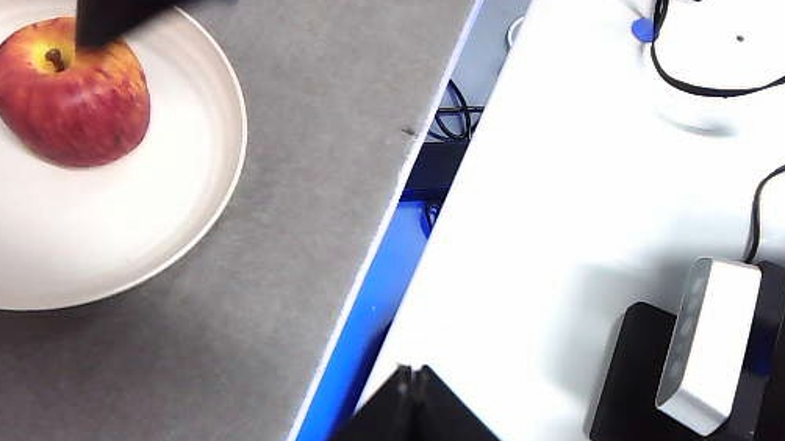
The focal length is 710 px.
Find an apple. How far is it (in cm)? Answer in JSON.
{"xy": [77, 103], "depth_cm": 37.0}
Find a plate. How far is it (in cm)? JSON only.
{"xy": [11, 229], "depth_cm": 37.8}
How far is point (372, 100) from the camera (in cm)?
44.7
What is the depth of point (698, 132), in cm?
55.4
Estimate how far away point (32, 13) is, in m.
0.42
